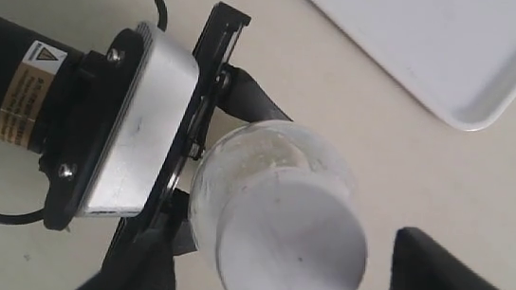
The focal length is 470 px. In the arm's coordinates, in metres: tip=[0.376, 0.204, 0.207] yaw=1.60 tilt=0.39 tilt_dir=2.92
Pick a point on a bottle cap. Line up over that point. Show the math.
Bottle cap: pixel (290, 251)
Going straight down, the gripper lands at: (282, 260)
Gap right in the image ≈ 0.002 m
Gap up in the image ≈ 0.003 m
Image right, in the arm's axes = (cos(yaw), sin(yaw)) = (cos(1.60), sin(1.60)) = (-0.029, 1.000)
Image up, in the arm's axes = (-sin(yaw), cos(yaw)) = (-1.000, -0.029)
Move = gap right × image right + gap up × image up = 0.002 × (-0.029, 1.000) + 0.003 × (-1.000, -0.029) = (-0.003, 0.002) m
New position = tip + move = (0.376, 0.204) + (-0.003, 0.002) = (0.373, 0.206) m
Length of the move = √((-0.003)² + 0.002²) = 0.004 m
Lined up already (within 0.02 m)? 0.004 < 0.02, so yes
